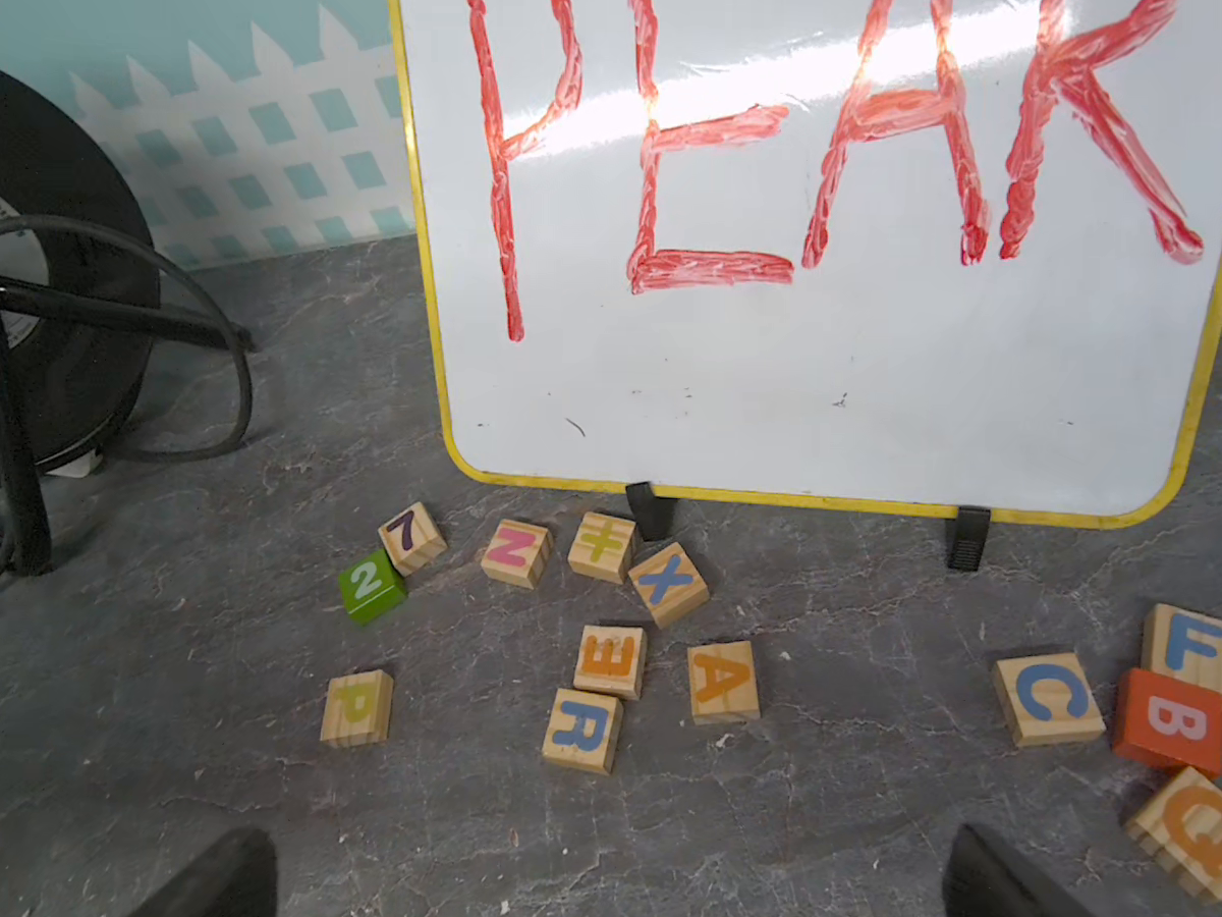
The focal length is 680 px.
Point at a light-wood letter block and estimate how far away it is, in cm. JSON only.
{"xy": [1038, 682], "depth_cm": 27.6}
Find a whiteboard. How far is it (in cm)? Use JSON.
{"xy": [882, 376], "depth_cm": 30.7}
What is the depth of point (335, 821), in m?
0.328
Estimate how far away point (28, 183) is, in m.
0.422
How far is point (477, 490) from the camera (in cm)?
42.1
